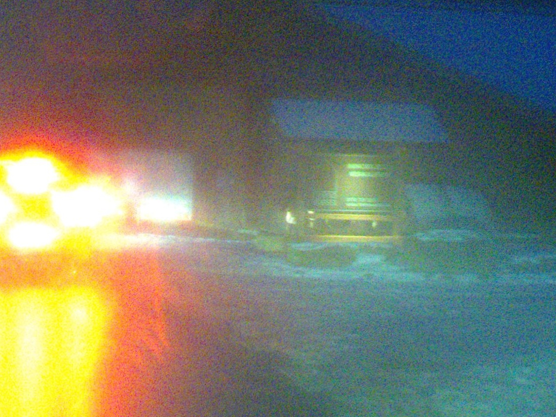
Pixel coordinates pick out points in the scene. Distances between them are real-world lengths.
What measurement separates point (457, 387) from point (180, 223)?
1664 inches

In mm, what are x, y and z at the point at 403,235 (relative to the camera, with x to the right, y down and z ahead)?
(2197, 472, 32514)

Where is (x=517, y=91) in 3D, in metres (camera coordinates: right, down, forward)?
(4.57, -2.23, 35.52)

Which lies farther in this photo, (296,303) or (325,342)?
(296,303)

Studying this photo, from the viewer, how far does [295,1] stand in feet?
165

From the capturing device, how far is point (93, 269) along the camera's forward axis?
2580 centimetres

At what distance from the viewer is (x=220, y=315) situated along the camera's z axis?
19.5 metres

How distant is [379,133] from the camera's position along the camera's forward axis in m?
31.6

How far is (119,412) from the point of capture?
11868 millimetres

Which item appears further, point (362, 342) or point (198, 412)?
point (362, 342)

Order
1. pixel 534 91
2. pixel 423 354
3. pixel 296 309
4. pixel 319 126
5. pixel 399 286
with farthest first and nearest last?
pixel 534 91 → pixel 319 126 → pixel 399 286 → pixel 296 309 → pixel 423 354

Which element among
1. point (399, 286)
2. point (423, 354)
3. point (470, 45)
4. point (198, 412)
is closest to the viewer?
point (198, 412)

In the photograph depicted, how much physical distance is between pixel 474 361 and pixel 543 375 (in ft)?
6.05

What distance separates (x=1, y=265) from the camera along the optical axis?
25558mm

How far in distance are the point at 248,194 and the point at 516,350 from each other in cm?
3747

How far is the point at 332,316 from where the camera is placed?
19.6 meters

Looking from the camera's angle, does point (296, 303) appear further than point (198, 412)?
Yes

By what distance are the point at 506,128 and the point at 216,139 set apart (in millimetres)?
19423

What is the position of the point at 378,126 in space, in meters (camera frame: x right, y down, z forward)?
(1.73, -1.39, 31.64)

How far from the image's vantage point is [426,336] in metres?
17.2

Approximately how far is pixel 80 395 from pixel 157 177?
4280 cm

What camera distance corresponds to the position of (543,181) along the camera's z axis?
3599 centimetres

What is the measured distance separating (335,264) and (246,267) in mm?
1533
